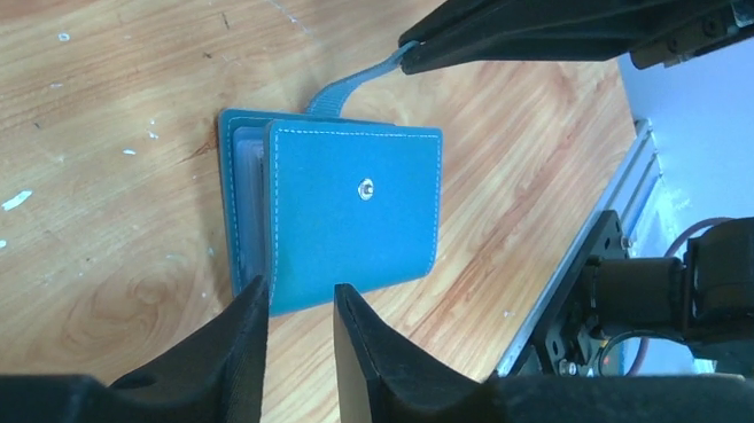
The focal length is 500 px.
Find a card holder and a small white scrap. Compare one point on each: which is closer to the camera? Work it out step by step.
Card holder: at (331, 180), depth ≈ 18.4 cm
Small white scrap: at (23, 195), depth ≈ 14.4 cm
Comparison: 14.4 < 18.4
Closer: small white scrap
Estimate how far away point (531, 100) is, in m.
0.378
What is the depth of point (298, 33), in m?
0.222
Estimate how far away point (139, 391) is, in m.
0.070
